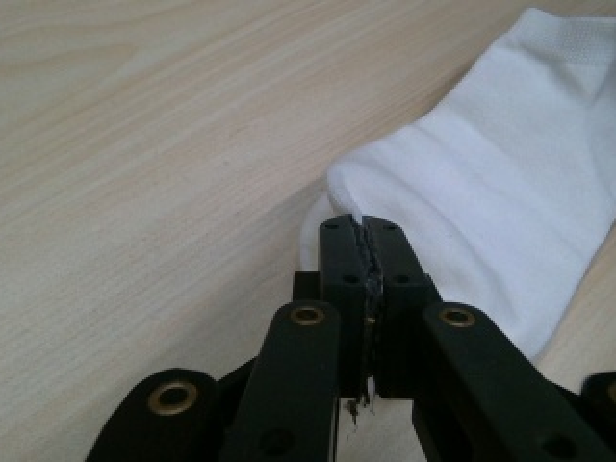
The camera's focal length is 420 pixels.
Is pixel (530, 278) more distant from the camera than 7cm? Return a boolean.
True
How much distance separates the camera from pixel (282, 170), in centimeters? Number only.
15.8
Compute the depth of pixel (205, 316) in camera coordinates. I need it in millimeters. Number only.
130
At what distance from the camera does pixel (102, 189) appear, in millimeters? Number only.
144
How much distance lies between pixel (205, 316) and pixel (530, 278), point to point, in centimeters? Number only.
10.5
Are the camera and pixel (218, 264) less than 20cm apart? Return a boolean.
True
